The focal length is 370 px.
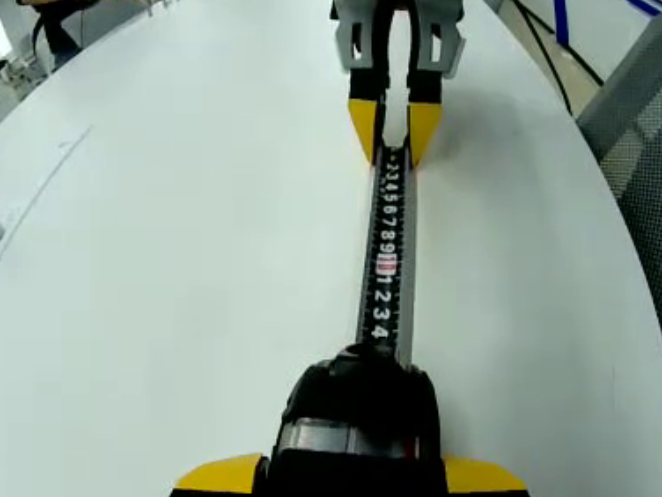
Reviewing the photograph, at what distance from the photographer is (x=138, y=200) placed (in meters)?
0.292

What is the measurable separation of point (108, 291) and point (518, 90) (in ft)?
1.339

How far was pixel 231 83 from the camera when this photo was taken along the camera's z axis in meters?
0.408

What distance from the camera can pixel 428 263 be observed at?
213 mm

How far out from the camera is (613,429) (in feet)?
0.440

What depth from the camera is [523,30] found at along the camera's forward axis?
2.315 meters

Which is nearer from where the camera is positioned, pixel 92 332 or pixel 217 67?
pixel 92 332

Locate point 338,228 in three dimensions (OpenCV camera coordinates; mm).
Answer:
(5, -13, 237)

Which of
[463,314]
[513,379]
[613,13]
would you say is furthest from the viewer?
[613,13]

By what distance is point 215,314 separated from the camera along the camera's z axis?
0.690 feet

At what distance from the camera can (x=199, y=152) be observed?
31.9cm

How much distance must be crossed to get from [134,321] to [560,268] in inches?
10.61

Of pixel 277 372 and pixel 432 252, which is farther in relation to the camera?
pixel 432 252

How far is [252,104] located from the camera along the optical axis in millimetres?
361

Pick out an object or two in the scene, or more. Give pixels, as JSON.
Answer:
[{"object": "tape measure case", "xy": [353, 462]}]

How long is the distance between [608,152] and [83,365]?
1.487ft

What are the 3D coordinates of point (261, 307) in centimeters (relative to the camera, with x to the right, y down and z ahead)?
(-4.0, 3.3, 21.0)

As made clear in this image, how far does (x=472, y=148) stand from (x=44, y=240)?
1.299ft
